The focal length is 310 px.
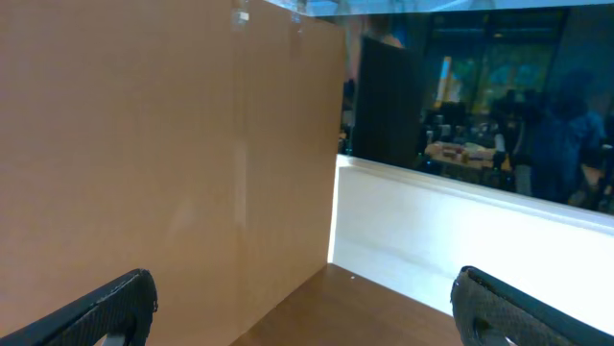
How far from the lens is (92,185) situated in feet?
1.373

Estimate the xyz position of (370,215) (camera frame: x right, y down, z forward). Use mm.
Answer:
(198, 133, 989)

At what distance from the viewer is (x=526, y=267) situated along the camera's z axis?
2.531ft

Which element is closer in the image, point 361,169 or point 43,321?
point 43,321

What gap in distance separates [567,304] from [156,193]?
0.938m

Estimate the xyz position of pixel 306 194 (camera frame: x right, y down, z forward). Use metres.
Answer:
(-0.005, 0.060, 0.888)

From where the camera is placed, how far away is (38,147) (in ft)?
1.184

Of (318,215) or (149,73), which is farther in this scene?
(318,215)

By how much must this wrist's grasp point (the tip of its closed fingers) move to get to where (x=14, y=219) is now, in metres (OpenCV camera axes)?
(-0.339, 0.020, 0.263)

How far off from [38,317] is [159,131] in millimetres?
290

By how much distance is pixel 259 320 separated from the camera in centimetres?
83.1

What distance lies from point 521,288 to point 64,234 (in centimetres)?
96.8

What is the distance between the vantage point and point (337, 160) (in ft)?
3.269

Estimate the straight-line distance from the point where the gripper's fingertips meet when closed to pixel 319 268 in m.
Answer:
1.022

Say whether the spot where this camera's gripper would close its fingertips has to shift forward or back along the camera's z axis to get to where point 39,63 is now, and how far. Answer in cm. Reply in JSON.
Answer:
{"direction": "forward", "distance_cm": 25.1}

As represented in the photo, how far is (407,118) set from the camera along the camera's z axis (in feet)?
4.240

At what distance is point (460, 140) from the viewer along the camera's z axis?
1333mm

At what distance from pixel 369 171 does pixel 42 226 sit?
786 mm

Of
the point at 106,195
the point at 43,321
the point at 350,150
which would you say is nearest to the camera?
the point at 43,321

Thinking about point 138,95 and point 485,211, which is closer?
point 138,95

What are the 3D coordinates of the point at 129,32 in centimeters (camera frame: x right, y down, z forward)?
(-24.1, -18.9, 41.4)

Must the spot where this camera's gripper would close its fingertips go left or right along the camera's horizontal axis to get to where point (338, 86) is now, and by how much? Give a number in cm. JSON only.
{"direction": "right", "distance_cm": 8.7}

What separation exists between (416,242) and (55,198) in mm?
852

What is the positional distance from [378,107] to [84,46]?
3.177ft

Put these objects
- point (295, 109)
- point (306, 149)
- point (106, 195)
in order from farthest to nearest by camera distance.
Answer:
point (306, 149) > point (295, 109) > point (106, 195)

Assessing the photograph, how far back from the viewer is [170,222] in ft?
1.751

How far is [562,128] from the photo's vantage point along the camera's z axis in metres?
1.152
